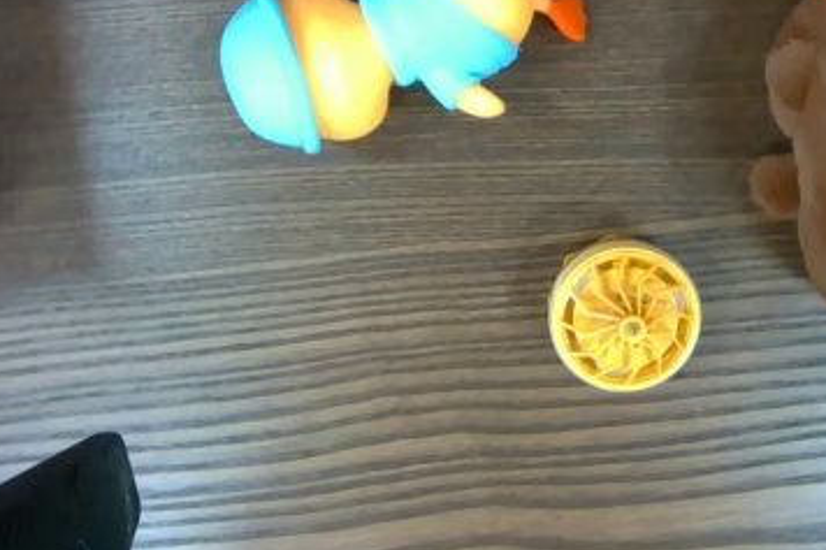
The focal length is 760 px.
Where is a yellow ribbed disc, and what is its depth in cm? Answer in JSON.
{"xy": [625, 316], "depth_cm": 25.0}
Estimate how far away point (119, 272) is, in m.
0.273
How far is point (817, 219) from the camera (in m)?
0.232
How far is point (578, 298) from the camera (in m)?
0.251
